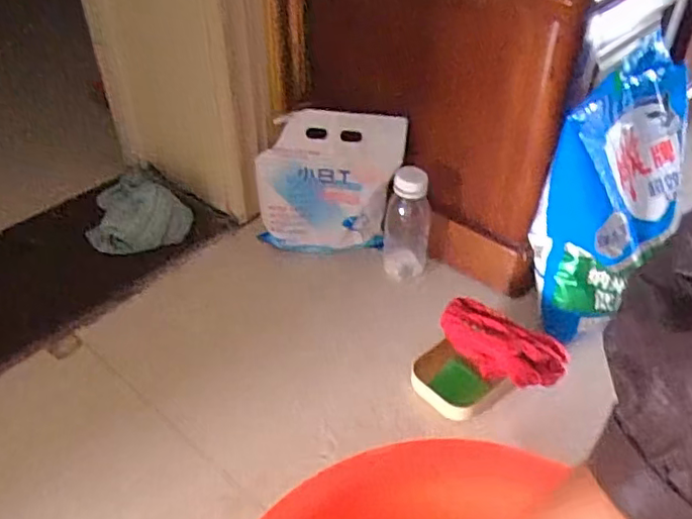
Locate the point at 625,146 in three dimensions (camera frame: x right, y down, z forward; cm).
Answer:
(30.6, -12.3, 66.7)

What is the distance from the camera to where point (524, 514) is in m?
0.481

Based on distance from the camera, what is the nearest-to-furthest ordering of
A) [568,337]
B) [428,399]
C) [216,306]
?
[428,399] → [568,337] → [216,306]

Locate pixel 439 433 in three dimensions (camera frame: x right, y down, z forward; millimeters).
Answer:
(100, 185, 656)

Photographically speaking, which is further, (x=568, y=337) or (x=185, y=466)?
(x=568, y=337)

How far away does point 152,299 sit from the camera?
801 millimetres

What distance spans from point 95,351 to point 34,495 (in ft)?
0.605

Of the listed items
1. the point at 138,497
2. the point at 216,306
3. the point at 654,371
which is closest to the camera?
the point at 654,371

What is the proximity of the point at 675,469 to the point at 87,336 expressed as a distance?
652 millimetres

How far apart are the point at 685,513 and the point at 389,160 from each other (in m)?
0.568

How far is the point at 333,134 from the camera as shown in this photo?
0.805 metres

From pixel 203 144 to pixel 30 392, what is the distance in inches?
26.21

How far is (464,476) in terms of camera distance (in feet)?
1.592

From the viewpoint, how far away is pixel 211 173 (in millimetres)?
1297

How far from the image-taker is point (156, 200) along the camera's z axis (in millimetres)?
845

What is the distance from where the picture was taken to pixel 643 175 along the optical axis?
695mm

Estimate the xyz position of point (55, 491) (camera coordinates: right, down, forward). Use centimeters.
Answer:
(-27.6, 22.0, 60.0)

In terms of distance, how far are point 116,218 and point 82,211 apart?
2.17 inches

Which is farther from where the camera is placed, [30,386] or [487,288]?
[487,288]

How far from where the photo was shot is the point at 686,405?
30.6cm

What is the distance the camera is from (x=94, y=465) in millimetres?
620

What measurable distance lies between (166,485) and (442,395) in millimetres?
292

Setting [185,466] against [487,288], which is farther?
[487,288]
